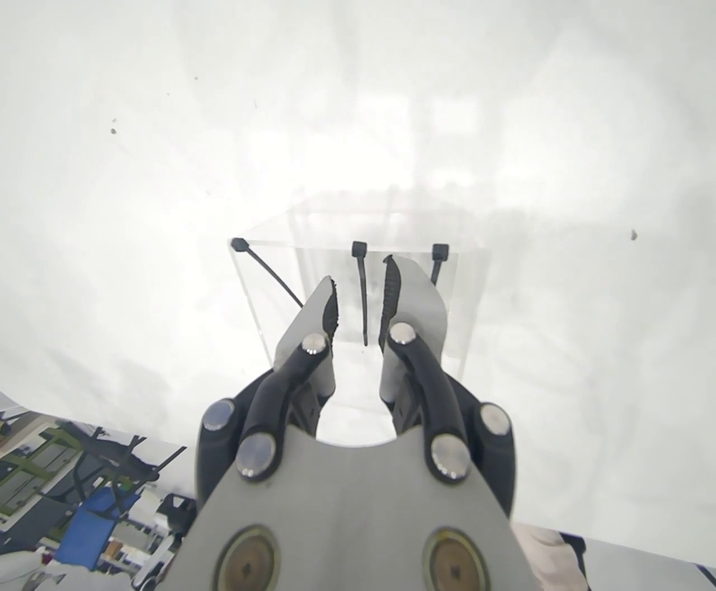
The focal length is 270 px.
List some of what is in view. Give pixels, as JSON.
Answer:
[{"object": "clear stand", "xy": [472, 302]}]

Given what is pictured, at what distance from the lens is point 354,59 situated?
0.296 feet

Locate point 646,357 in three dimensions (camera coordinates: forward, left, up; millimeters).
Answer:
(123, -139, -36)

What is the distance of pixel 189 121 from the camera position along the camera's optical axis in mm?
115

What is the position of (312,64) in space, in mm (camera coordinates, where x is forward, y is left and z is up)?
(93, 18, 82)

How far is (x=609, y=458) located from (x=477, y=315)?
0.14 meters

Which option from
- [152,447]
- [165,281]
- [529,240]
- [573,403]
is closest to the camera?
[529,240]

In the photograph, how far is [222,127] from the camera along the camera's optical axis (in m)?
0.11

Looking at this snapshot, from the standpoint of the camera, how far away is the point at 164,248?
0.534 ft

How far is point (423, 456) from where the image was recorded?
0.209ft

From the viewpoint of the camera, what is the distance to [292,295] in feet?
0.49

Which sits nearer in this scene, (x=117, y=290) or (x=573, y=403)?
(x=573, y=403)

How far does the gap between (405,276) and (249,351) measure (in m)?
0.16

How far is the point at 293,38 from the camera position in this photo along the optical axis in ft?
0.30

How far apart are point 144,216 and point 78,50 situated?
0.250 feet

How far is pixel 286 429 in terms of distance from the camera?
0.07 m

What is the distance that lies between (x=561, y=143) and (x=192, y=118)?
153 millimetres

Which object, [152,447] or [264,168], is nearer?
[264,168]
